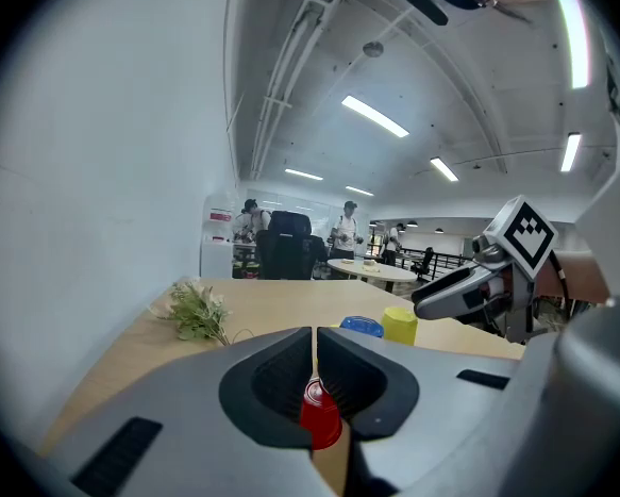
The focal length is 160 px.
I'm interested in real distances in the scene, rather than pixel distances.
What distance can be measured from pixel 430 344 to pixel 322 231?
5.512 metres

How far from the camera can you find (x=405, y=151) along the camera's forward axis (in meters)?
3.565

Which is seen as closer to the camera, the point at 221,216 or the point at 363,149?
the point at 221,216

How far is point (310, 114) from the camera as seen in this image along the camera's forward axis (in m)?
2.938

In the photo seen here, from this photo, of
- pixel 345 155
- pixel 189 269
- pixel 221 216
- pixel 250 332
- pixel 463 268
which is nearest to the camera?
pixel 463 268

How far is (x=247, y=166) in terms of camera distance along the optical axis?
4571 millimetres

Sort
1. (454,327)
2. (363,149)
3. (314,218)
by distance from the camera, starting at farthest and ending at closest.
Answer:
(314,218) > (363,149) > (454,327)

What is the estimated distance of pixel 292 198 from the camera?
17.301 feet

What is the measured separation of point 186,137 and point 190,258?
2.672 ft

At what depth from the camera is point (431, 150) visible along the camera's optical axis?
314.8 cm

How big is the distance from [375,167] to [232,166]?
448.2 cm

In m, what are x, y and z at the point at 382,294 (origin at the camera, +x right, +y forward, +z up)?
(0.367, 0.757, -0.235)

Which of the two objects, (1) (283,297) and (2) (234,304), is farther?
(1) (283,297)

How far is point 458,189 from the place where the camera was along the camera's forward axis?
354.4 cm

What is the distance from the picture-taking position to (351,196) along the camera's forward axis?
18.463 feet

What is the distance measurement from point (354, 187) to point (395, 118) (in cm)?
306.6

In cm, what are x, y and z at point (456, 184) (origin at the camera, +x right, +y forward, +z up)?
(438.8, 356.9, 193.5)

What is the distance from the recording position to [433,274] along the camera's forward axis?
4152 mm

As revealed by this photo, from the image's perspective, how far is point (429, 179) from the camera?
425.6 cm

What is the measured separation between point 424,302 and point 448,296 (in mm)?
28

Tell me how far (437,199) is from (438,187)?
385 mm

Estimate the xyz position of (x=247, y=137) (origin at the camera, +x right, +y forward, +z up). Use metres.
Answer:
(-1.560, 3.360, 2.707)
